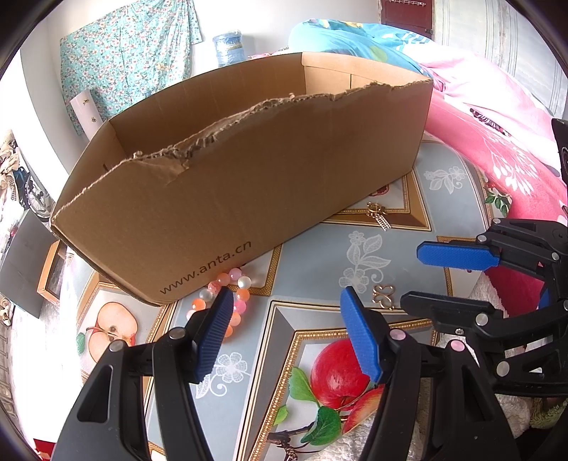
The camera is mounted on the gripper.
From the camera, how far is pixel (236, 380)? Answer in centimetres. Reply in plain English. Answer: Maybe 11.7cm.
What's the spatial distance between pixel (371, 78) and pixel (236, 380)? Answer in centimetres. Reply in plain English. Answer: Around 31.0cm.
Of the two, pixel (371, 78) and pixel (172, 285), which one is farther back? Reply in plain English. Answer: Probably pixel (371, 78).
